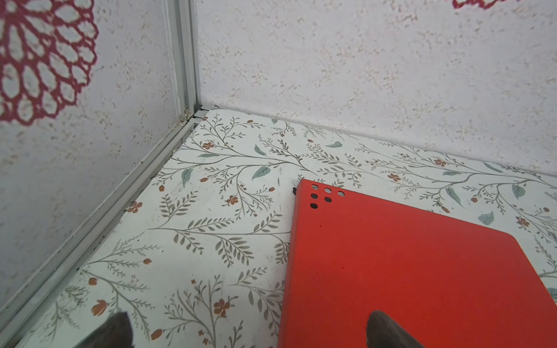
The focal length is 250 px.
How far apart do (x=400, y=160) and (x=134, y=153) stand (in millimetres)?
394

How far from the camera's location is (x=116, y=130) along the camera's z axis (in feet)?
1.015

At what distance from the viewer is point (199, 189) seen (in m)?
0.285

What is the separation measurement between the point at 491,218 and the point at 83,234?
1.584 feet

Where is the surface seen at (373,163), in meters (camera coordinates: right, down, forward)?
(0.131, -0.013, 0.369)

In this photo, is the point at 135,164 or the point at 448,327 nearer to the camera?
the point at 448,327

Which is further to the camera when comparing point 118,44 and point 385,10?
point 385,10

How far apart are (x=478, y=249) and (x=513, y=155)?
25.3cm

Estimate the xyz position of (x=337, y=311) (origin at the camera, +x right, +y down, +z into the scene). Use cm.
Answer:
(4.4, 10.0, 19.3)

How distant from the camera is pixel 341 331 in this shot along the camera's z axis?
0.600 feet

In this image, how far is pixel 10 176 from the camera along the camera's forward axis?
193mm

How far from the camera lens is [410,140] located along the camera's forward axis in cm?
45.0

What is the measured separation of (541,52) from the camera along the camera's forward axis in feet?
1.196

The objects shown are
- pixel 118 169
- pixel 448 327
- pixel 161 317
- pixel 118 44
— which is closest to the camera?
pixel 161 317

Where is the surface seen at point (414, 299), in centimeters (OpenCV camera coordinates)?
(11.2, 9.9, 21.7)

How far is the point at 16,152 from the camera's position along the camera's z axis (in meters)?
0.195

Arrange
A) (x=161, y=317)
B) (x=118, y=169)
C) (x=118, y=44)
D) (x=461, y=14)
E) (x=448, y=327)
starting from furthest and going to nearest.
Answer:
(x=461, y=14) > (x=118, y=169) > (x=118, y=44) > (x=448, y=327) > (x=161, y=317)

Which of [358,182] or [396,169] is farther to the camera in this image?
[396,169]

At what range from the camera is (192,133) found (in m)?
0.369

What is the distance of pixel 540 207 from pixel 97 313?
0.497 meters

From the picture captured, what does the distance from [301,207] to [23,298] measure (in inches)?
11.11

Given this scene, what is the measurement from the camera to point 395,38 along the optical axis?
37.6 cm

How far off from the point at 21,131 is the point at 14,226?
83 millimetres
